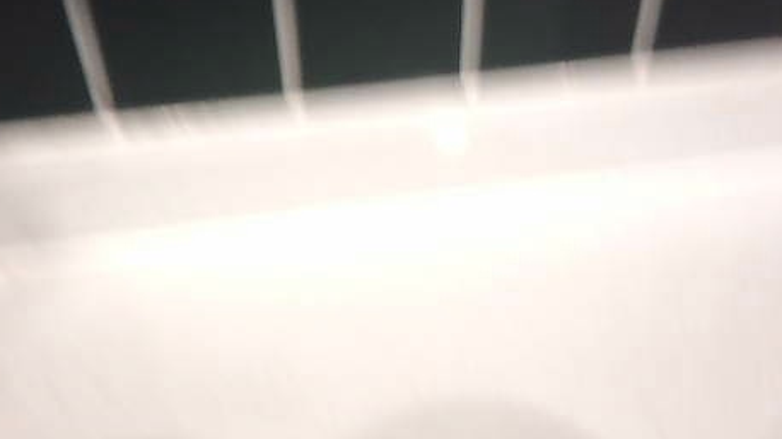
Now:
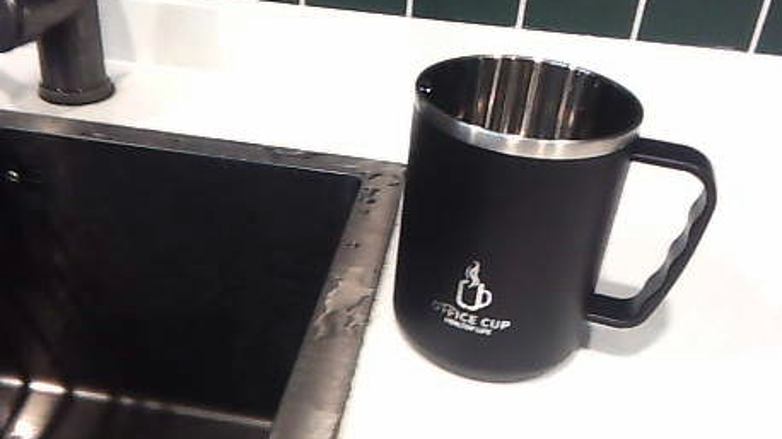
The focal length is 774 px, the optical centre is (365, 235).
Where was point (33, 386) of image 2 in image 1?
out of view
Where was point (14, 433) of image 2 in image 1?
out of view
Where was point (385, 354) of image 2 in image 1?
out of view
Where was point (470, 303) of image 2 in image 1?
out of view
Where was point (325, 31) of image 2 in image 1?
out of view
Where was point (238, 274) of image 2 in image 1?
out of view
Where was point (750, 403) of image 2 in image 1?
out of view
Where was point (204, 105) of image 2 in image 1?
out of view
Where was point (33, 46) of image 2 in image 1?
out of view
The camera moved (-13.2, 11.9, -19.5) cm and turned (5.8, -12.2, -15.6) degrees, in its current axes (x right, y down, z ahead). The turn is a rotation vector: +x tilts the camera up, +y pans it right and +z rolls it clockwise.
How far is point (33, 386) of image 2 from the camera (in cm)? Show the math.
Same point in image 1: out of view, so can't triangulate
Depth ~ 57.0 cm
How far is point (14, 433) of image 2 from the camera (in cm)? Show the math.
Same point in image 1: out of view, so can't triangulate
Depth ~ 53.6 cm
